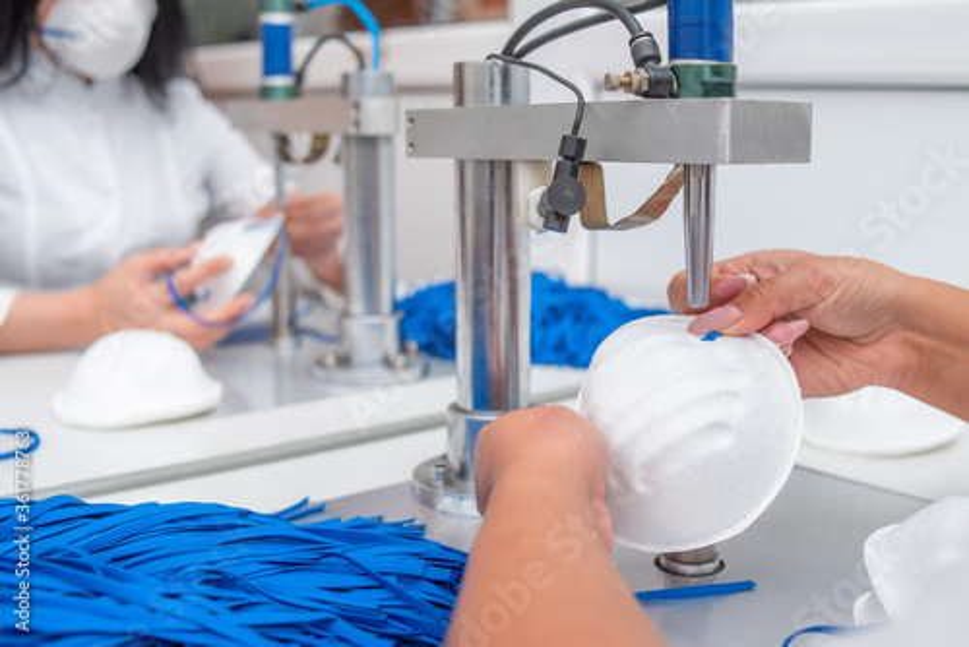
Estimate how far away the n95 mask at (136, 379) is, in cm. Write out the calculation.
Edges: (51, 407), (222, 386)
Actual span ≈ 14.8 cm
Apparent span = sqrt((222 - 51)^2 + (407 - 386)^2) = 172 px
Focal length ≈ 1000 px
Distance from the camera = focal length * actual span / apparent span = 1000 * 14.8 / 172 = 86.0 cm
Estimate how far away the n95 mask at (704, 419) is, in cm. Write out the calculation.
Edges: (686, 316), (686, 551)
Actual span ≈ 12.3 cm
Apparent span = 551 - 316 = 235 px
Distance from the camera = focal length * actual span / apparent span = 1000 * 12.3 / 235 = 52.3 cm
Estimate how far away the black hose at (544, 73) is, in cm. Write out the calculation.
Edges: (490, 54), (578, 136)
Actual span ≈ 6.5 cm
Apparent span = sqrt((578 - 490)^2 + (136 - 54)^2) = 120 px
Distance from the camera = focal length * actual span / apparent span = 1000 * 6.5 / 120 = 54.2 cm
